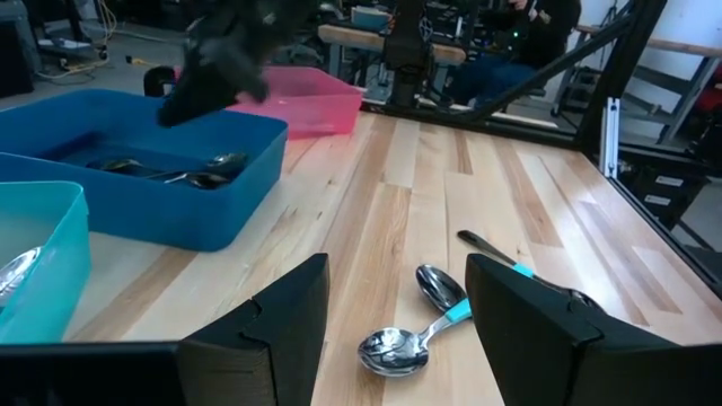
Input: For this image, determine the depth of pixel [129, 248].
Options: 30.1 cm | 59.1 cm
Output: 30.1 cm
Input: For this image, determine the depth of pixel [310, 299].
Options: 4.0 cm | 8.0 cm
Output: 8.0 cm
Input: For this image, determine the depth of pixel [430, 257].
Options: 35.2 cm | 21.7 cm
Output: 35.2 cm
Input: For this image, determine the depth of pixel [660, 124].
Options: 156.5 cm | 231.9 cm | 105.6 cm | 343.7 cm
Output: 343.7 cm
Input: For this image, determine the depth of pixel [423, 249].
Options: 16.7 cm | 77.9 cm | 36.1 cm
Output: 36.1 cm
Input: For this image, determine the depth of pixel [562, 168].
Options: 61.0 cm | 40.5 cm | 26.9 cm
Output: 61.0 cm
